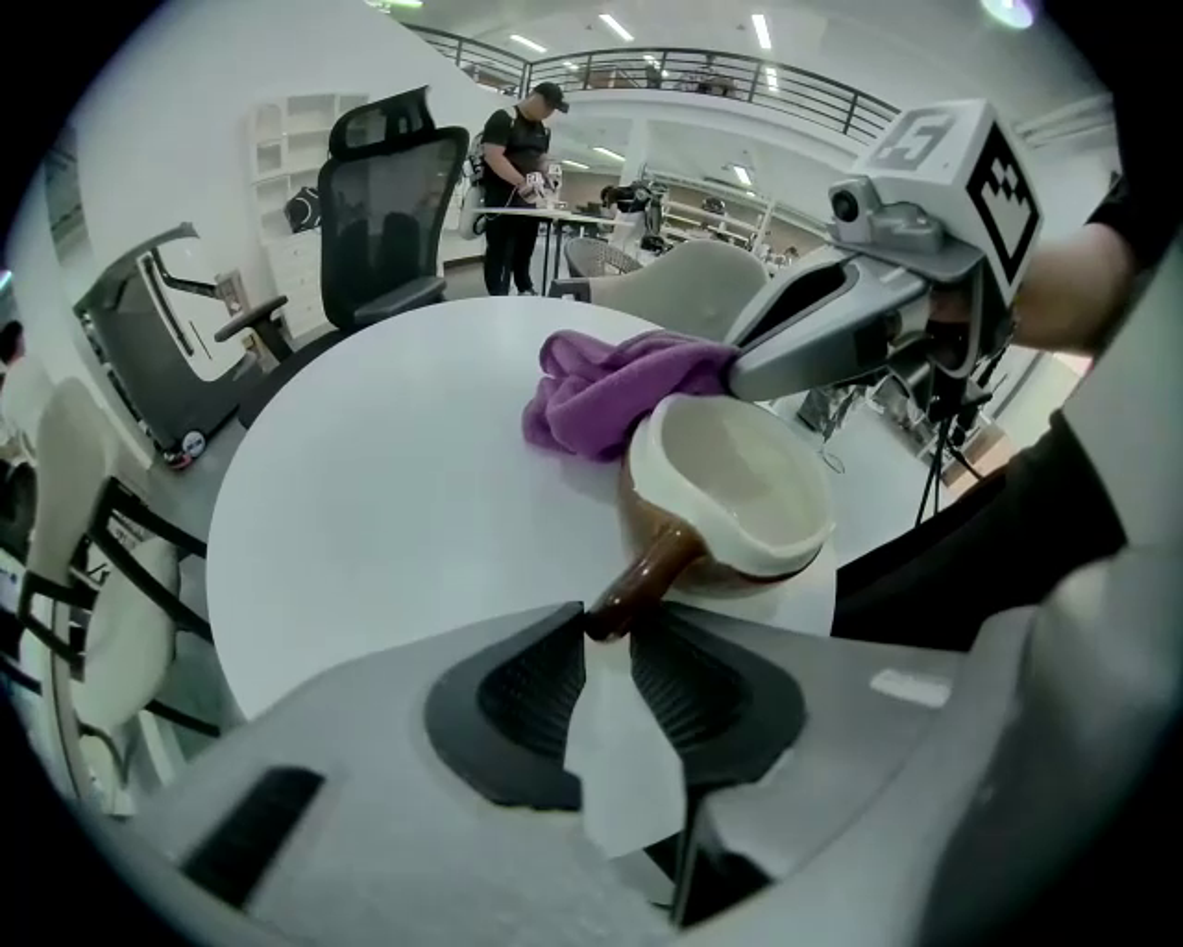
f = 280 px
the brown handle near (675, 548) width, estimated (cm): 1.6
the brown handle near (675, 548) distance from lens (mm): 97
